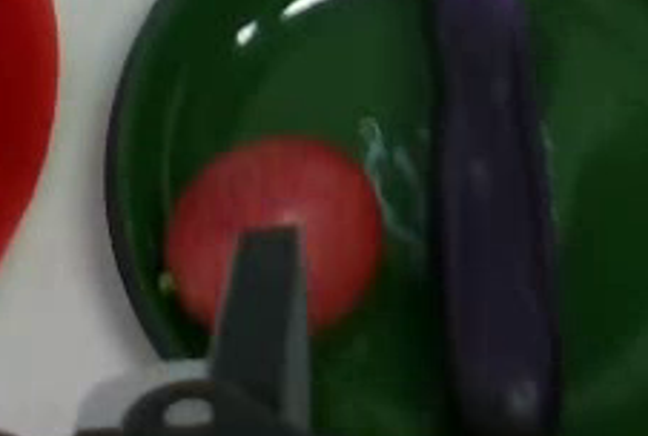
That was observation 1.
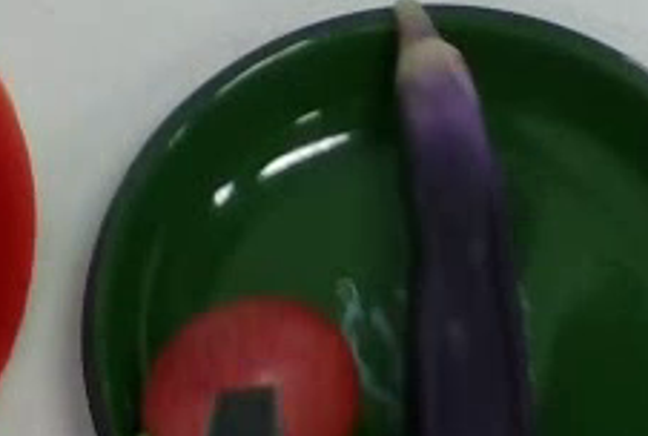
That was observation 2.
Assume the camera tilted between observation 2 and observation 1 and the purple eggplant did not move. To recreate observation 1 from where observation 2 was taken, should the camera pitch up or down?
Down.
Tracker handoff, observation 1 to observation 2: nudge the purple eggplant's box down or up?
Down.
